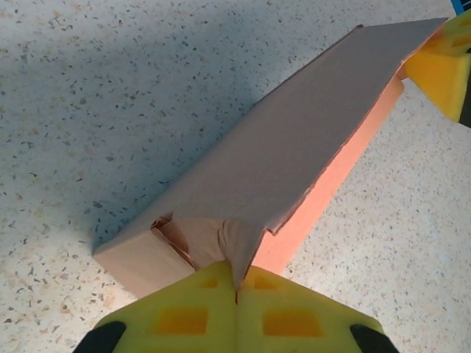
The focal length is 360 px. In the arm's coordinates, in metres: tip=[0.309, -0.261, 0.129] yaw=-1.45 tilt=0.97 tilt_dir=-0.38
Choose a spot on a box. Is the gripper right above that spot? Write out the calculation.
Box: at (306, 144)
Going straight down, the gripper lands at: (130, 280)
Gap right in the image ≈ 0.022 m
Gap up in the image ≈ 0.042 m
Image right, in the arm's axes = (cos(yaw), sin(yaw)) = (cos(-1.45), sin(-1.45)) = (0.121, -0.993)
Image up, in the arm's axes = (-sin(yaw), cos(yaw)) = (0.993, 0.121)
Move = gap right · image right + gap up · image up = 0.022 · (0.121, -0.993) + 0.042 · (0.993, 0.121) = (0.044, -0.017) m
New position = tip + move = (0.309, -0.261) + (0.044, -0.017) = (0.353, -0.278) m
Length of the move = √(0.044² + (-0.017)²) = 0.047 m
Lined up (within 0.02 m)? 0.047 ≥ 0.02, so no
